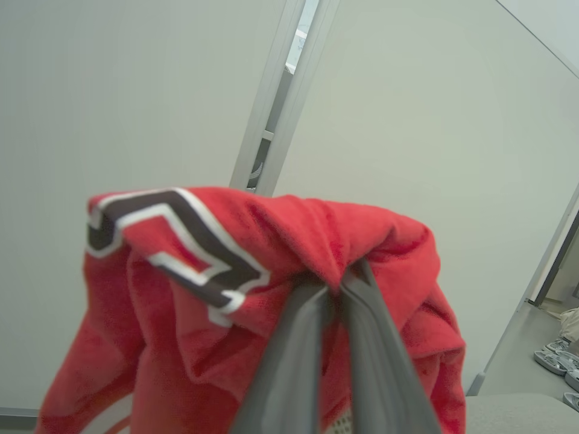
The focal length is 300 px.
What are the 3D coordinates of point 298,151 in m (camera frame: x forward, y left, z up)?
(0.630, -0.020, 0.136)

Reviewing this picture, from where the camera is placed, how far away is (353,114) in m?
0.627

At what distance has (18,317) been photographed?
1.983 ft

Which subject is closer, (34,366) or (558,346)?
(34,366)

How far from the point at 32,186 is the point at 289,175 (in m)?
0.453

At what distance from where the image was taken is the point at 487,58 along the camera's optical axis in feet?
2.179

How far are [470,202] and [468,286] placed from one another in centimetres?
26.2

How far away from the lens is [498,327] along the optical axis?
2.920 feet

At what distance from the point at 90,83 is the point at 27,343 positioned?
520mm

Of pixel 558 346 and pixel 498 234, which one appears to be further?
pixel 558 346

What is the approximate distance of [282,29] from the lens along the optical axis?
0.550 m

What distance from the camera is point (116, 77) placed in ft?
1.747

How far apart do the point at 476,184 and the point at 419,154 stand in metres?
0.207

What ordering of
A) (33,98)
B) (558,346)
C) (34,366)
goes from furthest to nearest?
(558,346)
(34,366)
(33,98)

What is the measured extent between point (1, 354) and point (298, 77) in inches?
31.52

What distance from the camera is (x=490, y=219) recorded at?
0.785 metres

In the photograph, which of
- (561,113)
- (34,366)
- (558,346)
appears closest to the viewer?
(34,366)

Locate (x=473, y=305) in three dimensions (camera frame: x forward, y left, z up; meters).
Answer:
(0.843, -0.566, -0.273)

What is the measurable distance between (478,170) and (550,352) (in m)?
1.824

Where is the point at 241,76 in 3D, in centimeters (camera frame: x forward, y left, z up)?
(56.7, 8.4, 25.2)

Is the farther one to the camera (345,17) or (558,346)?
(558,346)

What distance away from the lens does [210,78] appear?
0.558 meters

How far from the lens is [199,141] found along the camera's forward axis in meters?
0.588
